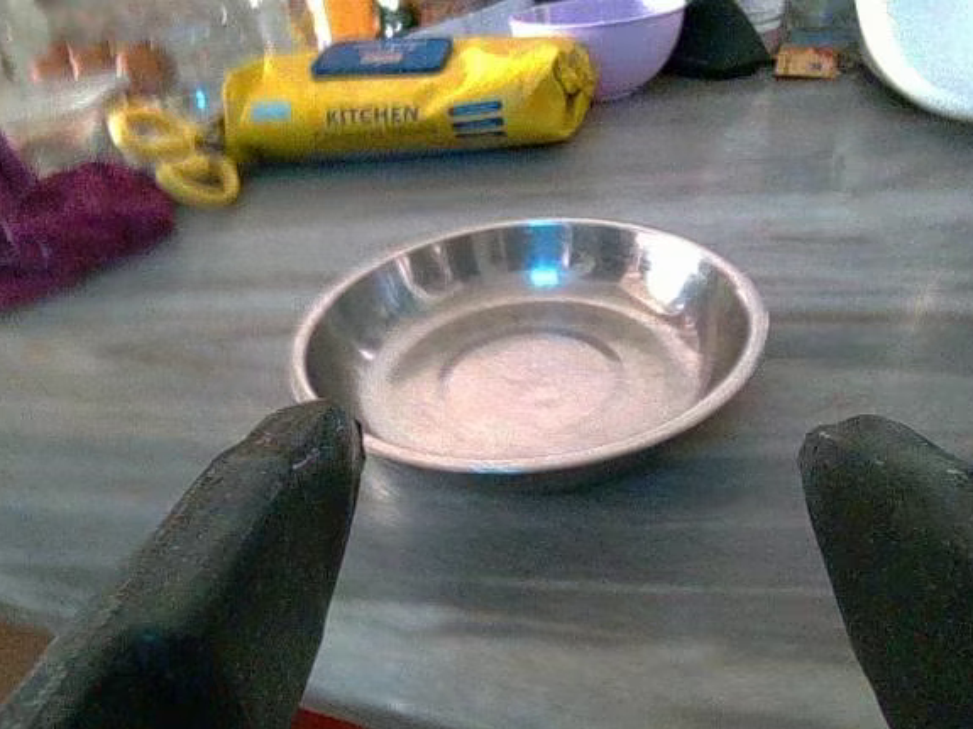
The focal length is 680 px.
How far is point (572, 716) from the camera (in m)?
0.162
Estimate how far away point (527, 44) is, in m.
0.441
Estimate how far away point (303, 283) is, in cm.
34.4
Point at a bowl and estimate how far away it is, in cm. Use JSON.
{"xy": [528, 345], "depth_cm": 26.7}
